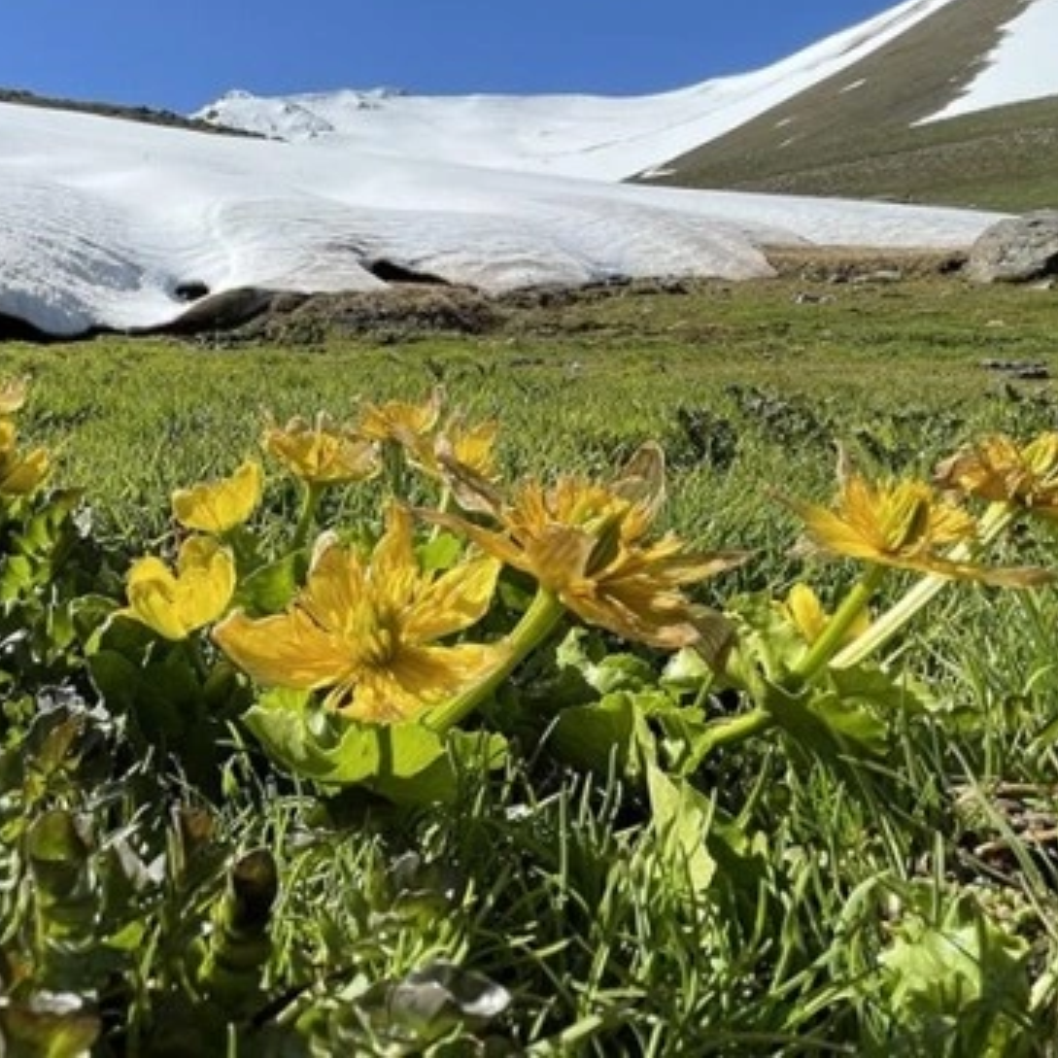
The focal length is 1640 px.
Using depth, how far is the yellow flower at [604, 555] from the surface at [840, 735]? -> 5.6 centimeters
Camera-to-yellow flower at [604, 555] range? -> 23.5 centimeters
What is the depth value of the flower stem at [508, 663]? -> 23.5 centimeters
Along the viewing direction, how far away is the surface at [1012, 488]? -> 24.8 centimeters
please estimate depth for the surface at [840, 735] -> 25.9 centimeters
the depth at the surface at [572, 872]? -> 25.1 centimeters
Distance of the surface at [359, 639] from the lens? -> 23.3 centimeters
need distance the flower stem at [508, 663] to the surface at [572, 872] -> 4.0 centimeters
